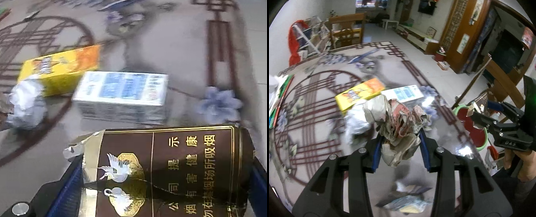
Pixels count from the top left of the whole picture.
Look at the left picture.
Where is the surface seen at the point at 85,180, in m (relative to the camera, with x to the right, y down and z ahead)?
(-0.023, 0.033, 0.107)

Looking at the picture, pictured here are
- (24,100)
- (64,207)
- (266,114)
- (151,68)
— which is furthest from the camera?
(266,114)

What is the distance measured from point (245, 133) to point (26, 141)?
0.978 ft

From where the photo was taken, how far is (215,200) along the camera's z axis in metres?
0.097

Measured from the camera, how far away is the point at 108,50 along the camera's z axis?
1.369ft

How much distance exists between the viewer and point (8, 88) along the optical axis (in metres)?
0.400

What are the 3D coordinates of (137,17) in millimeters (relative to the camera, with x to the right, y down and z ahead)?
(5, -188, 480)

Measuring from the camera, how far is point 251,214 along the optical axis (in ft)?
0.683

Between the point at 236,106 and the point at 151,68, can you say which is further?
the point at 151,68

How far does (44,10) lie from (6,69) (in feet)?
0.796

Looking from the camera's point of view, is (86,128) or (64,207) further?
(86,128)

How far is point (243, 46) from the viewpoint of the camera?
381 millimetres

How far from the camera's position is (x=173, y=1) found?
511 mm

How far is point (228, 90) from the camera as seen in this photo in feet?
1.040

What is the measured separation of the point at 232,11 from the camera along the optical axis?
0.455m

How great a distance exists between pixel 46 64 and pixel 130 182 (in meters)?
0.302

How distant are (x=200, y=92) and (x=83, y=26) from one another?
300 millimetres
